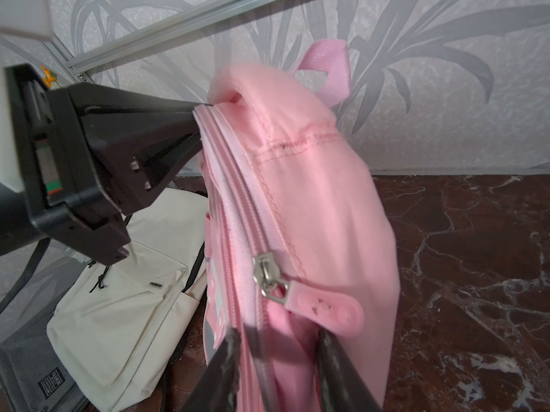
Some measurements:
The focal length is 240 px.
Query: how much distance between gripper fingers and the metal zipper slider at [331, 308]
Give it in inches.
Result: 1 inch.
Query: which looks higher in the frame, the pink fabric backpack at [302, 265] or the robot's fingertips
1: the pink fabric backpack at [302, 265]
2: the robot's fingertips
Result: 1
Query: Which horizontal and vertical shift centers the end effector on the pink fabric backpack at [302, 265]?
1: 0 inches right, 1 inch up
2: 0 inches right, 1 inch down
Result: 1
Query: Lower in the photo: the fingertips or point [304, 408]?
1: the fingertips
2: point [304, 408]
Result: 2
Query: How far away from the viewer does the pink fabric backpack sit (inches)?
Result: 3 inches.
